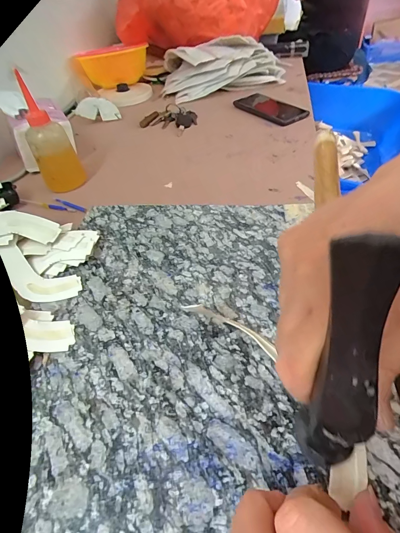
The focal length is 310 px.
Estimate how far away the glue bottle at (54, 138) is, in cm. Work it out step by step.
Edges: (14, 68), (74, 190)
Physical span ≈ 20.7 cm
Span in pixels = √((74 − 14)² + (190 − 68)²) = 136 px
Depth = focal length × physical span ÷ span in pixels = 310 × 20.7 ÷ 136 = 47.2 cm
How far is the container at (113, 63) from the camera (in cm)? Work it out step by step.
Edges: (73, 67), (146, 53)
Physical span ≈ 20.3 cm
Span in pixels = √((146 − 73)² + (67 − 53)²) = 74 px
Depth = focal length × physical span ÷ span in pixels = 310 × 20.3 ÷ 74 = 85.0 cm
